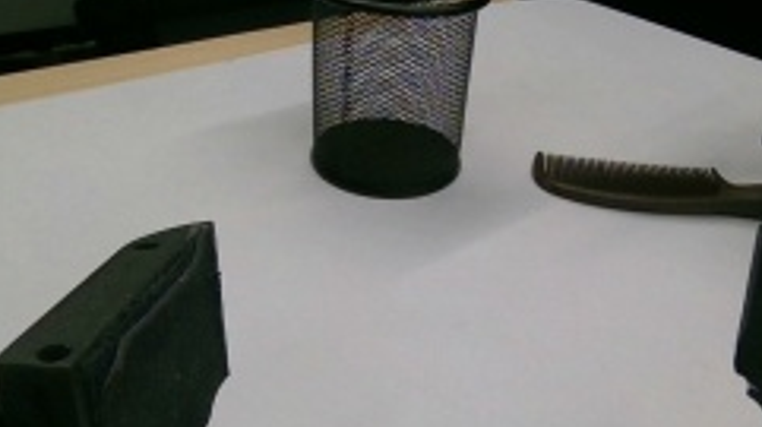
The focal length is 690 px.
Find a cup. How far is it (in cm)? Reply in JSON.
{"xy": [409, 105], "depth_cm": 32.7}
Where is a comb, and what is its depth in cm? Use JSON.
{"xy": [665, 191], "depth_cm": 36.8}
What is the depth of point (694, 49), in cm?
61.4
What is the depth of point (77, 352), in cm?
6.6
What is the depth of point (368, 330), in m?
0.273
